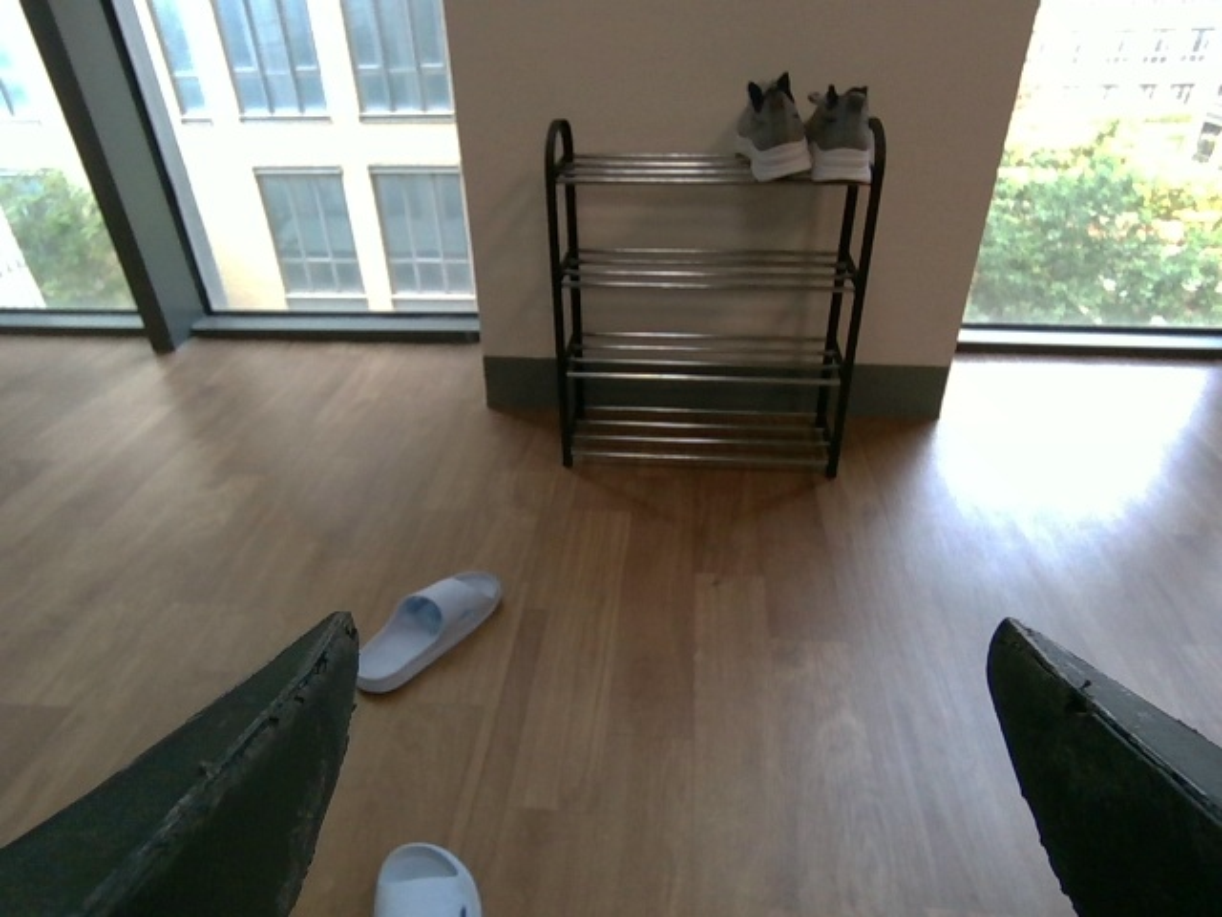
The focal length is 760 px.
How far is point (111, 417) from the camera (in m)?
1.479
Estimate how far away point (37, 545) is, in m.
1.147
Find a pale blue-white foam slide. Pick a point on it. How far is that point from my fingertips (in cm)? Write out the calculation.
Where the fingertips would meet: pixel (671, 638), depth ≈ 10.0 cm
Pale blue-white foam slide: pixel (430, 621), depth ≈ 96.5 cm
Ahead = object depth - fingertip depth = 96.5 - 10.0 = 86.5 cm
Right of the fingertips ≈ -23.7 cm
Down from the fingertips ≈ 17.4 cm
Total distance = sqrt(ahead^2 + right^2 + down^2) = sqrt(86.5^2 + (-23.7)^2 + 17.4^2) = 91.4 cm
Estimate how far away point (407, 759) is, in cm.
84.0
